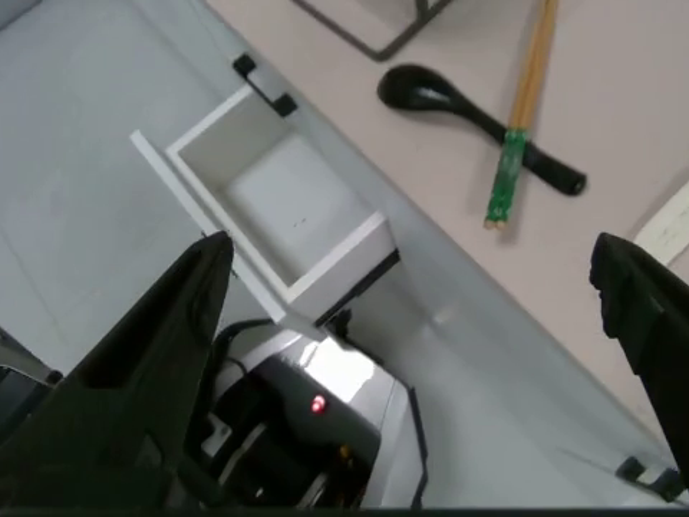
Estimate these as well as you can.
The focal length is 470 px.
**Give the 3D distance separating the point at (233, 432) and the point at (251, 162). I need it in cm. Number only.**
50.7

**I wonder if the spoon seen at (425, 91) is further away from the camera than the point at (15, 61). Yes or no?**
No

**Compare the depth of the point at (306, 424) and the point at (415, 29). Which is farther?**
point at (306, 424)

